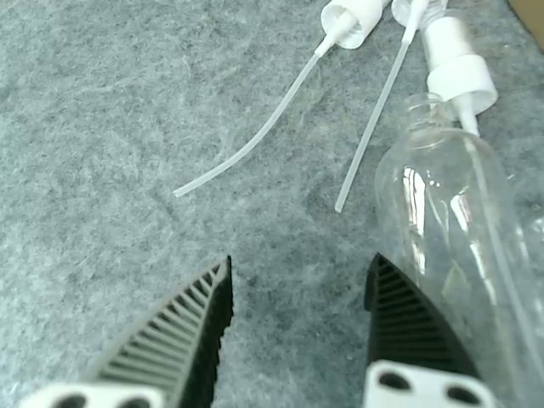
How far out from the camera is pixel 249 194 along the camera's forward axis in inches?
6.47

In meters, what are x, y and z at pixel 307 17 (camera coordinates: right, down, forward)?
(0.018, -0.091, 0.187)

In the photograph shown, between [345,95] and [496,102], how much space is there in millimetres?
62

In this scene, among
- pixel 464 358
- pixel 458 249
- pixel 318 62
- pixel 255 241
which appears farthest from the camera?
pixel 318 62

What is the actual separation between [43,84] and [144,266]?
0.12 metres

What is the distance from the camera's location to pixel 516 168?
0.15m

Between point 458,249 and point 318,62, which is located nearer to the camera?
point 458,249

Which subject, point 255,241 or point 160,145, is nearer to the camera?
point 255,241

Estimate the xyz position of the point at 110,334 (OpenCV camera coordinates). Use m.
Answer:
(-0.065, 0.052, 0.155)

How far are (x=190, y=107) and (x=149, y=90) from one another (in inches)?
0.99

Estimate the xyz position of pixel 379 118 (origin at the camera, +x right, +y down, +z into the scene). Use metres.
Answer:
(0.047, -0.037, 0.165)

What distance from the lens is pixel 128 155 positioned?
18.0 centimetres

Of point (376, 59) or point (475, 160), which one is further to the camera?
point (376, 59)

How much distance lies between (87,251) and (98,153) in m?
0.05

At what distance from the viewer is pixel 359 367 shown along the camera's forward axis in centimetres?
13.8

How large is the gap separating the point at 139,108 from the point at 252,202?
0.08 meters

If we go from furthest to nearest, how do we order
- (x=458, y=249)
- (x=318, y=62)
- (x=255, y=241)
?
(x=318, y=62), (x=255, y=241), (x=458, y=249)

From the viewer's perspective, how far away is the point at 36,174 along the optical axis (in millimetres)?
185

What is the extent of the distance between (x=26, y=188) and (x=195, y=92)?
0.09 meters

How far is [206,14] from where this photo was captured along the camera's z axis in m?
0.20

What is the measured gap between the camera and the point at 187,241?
0.532 feet

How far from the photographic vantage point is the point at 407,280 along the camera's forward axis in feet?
0.41

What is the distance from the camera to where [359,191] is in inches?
6.18
